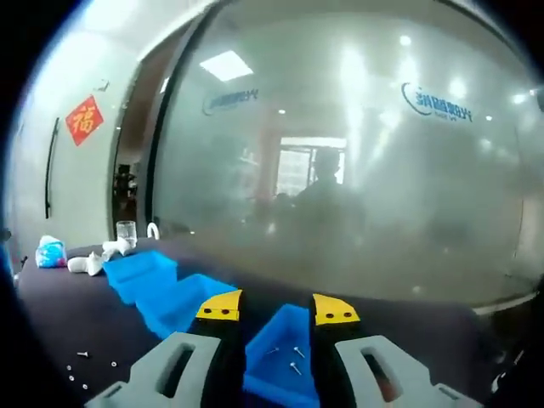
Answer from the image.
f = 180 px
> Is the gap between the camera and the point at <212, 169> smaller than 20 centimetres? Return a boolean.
false
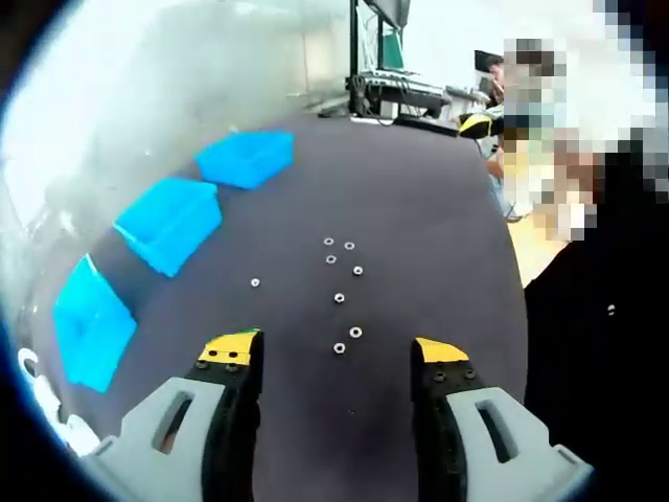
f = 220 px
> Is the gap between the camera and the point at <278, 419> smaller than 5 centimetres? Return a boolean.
false
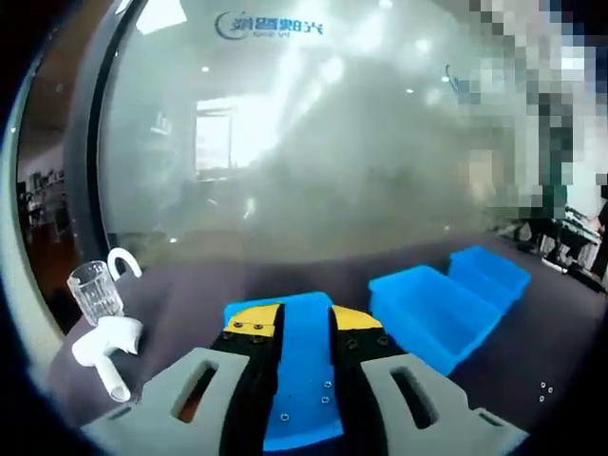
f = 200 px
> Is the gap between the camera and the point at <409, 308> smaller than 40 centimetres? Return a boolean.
true
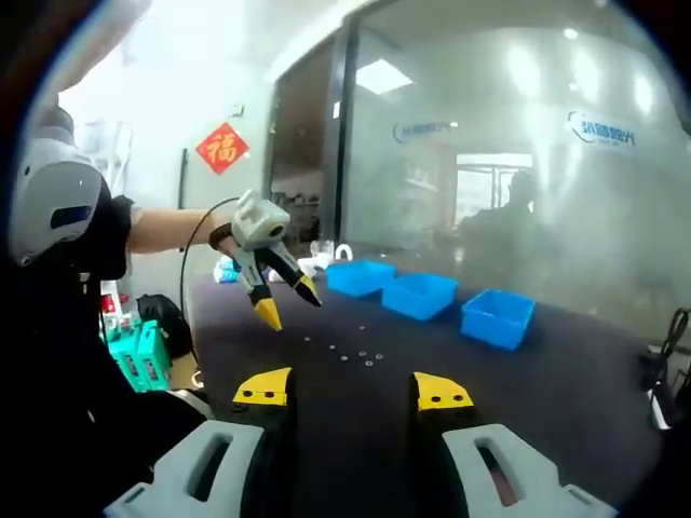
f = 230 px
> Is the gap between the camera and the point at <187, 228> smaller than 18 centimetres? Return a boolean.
false
